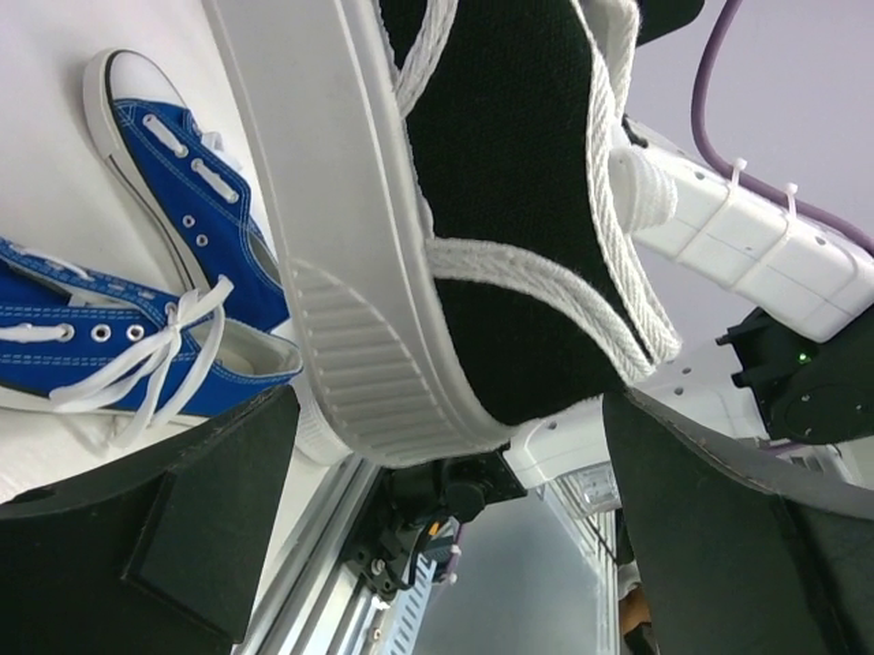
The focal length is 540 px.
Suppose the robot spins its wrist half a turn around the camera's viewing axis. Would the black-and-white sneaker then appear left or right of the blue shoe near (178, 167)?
left
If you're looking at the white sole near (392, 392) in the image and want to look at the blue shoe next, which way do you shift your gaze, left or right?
left
